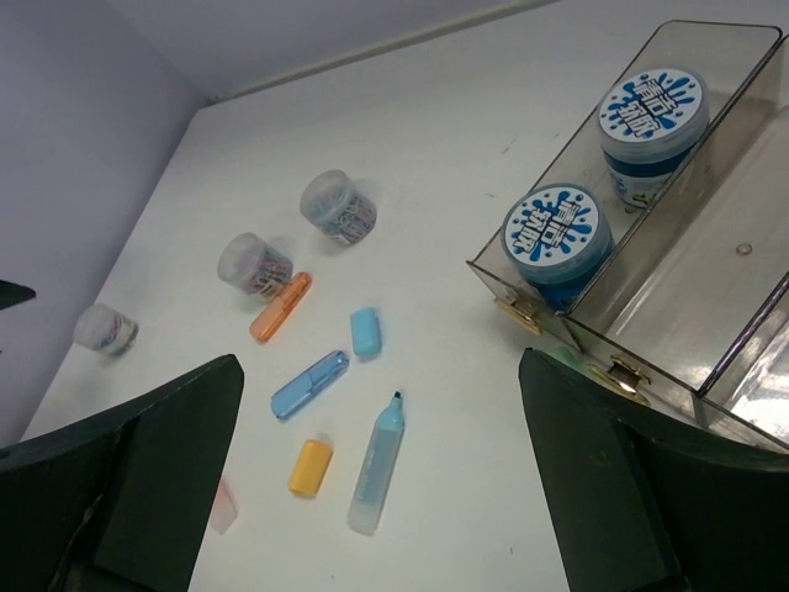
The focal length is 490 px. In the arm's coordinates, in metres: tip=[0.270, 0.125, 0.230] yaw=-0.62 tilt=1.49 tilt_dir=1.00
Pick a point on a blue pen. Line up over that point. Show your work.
Blue pen: at (305, 387)
Where the gripper would land: (565, 494)
Offset right in the image ≈ -0.204 m
Offset up in the image ≈ 0.112 m
Image right, in the arm's axes = (cos(yaw), sin(yaw)) = (cos(-0.62), sin(-0.62)) = (0.814, -0.581)
Image up, in the arm's axes = (-sin(yaw), cos(yaw)) = (0.581, 0.814)
Move = offset right × image right + offset up × image up = -0.204 × (0.814, -0.581) + 0.112 × (0.581, 0.814) = (-0.101, 0.210) m
Goal = tip + move = (0.270, 0.125) + (-0.101, 0.210) = (0.169, 0.335) m
Distance to move = √((-0.101)² + 0.210²) = 0.233 m
Lined up to begin with (within 0.02 m)? 0.233 ≥ 0.02, so no
